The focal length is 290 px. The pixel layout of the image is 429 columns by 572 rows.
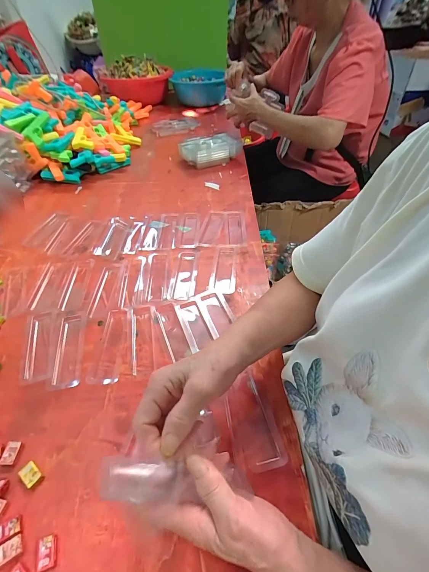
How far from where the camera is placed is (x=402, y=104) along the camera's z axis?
5.756 feet

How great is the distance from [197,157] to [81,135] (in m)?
0.36

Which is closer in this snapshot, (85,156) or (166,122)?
(85,156)

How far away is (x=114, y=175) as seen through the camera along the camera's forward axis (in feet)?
2.88

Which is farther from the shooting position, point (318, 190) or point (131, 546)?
point (318, 190)

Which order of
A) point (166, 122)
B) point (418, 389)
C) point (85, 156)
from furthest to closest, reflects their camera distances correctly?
point (166, 122)
point (85, 156)
point (418, 389)

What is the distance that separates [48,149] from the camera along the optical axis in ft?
2.73

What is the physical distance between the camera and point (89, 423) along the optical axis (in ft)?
1.25

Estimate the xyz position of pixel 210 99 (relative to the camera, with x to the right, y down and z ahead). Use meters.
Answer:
(-0.016, -0.833, 1.304)

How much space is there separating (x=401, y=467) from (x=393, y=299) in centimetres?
11.9

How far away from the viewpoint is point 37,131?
82.6cm

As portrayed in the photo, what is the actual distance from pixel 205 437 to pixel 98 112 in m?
1.11

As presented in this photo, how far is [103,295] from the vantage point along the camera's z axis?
0.54 metres

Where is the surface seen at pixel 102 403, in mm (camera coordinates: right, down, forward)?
(-154, 161, 401)

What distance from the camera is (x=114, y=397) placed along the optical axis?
405 millimetres

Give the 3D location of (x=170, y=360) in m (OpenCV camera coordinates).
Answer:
(-0.066, 0.113, 0.440)

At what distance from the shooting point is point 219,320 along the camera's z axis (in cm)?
49.1

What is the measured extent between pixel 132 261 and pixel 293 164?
787mm

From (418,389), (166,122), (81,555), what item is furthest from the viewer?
(166,122)

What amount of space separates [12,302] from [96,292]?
0.490 ft

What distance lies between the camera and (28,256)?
618 mm

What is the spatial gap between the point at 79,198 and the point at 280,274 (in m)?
0.71

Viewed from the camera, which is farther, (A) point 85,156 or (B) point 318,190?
(B) point 318,190
